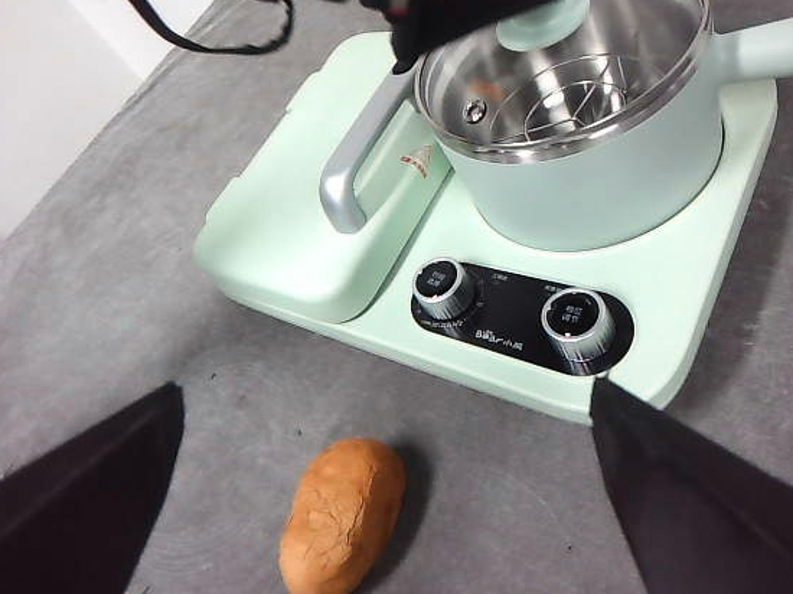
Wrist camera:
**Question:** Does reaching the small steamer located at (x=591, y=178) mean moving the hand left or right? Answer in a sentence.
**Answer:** With the gripper as reference, the small steamer located at (x=591, y=178) sits to the right.

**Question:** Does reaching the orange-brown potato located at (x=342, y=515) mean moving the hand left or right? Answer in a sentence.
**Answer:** With the gripper as reference, the orange-brown potato located at (x=342, y=515) sits to the left.

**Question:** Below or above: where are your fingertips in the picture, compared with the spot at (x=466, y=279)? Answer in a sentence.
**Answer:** The fingertips appear below the spot at (x=466, y=279) in the picture.

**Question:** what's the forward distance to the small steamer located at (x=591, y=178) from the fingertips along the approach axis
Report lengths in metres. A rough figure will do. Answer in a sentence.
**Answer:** Along where the gripper points, the separation between its tips and the small steamer located at (x=591, y=178) is 0.21 m.

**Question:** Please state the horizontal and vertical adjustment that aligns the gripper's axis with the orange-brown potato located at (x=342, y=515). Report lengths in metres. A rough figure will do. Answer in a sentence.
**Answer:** It's 0.02 m left and 0.19 m down in the gripper's frame.

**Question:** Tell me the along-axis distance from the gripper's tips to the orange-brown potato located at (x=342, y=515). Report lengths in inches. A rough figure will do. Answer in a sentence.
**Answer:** Only counting the approach direction, the orange-brown potato located at (x=342, y=515) is forward of the fingertip plane by 7 in.

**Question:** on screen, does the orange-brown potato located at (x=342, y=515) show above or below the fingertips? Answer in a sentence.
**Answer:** In the image, the orange-brown potato located at (x=342, y=515) is below the fingertips.

